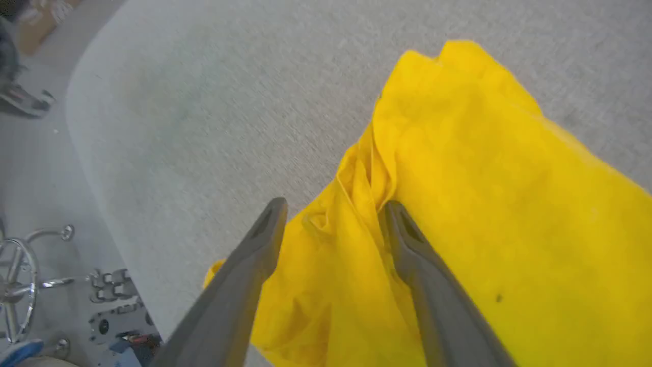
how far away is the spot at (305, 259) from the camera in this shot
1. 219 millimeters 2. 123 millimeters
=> 2
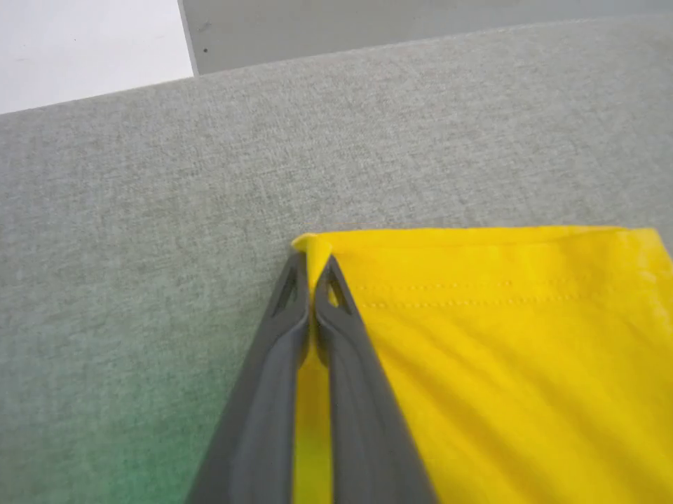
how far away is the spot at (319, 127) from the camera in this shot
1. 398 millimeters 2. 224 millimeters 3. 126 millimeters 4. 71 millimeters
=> 3
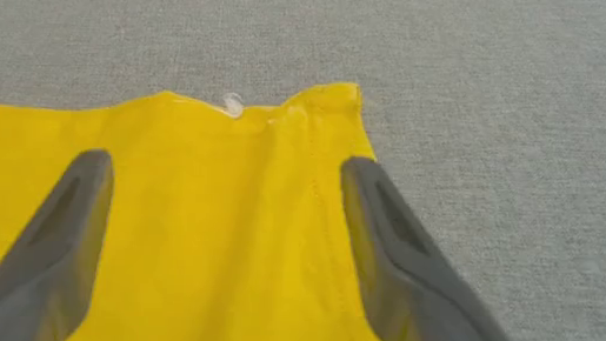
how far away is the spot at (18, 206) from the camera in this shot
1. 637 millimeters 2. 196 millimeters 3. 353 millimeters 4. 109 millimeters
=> 2
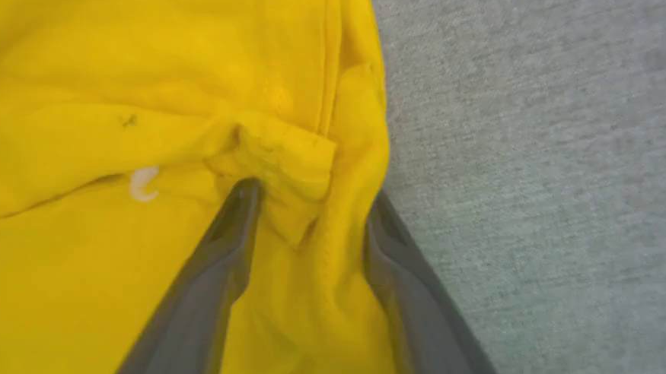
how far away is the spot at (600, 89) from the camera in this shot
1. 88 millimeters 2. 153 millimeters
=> 1
